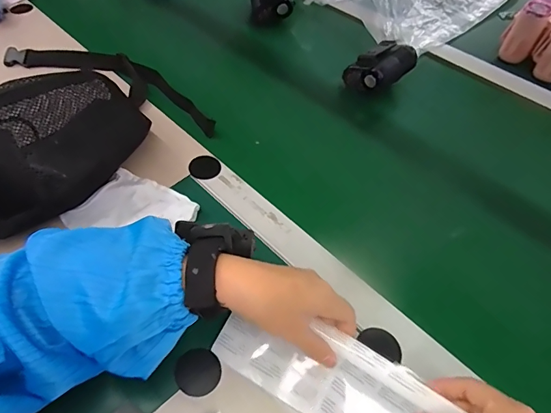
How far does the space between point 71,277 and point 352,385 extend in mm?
232

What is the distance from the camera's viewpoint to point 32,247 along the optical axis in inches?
11.84

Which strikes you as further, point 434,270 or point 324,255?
point 434,270

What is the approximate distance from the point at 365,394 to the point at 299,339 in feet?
0.240

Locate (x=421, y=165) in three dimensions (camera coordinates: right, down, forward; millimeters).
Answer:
(200, -57, 590)

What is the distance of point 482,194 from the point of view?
1.806 ft

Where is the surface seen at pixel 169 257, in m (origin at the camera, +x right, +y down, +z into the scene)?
(-0.079, 0.037, 0.296)

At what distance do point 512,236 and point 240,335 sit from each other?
369 millimetres

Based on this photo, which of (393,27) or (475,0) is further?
(475,0)

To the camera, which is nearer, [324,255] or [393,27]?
[324,255]

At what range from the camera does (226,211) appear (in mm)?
449

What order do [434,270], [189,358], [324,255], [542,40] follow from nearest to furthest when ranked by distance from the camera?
[189,358], [324,255], [434,270], [542,40]

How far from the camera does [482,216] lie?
0.549 m

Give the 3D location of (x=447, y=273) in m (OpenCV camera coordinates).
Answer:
(0.219, 0.085, 0.556)

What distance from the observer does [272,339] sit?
0.353 metres

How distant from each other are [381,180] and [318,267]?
0.246 m

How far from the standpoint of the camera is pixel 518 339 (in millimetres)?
506

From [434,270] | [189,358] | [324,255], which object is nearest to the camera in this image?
[189,358]

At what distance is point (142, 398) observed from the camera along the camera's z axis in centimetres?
32.7

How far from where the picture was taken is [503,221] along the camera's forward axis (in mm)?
538

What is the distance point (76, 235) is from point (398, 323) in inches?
11.34

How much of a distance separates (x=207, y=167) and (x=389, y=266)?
0.288 metres

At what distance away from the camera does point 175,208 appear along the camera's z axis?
43.7cm
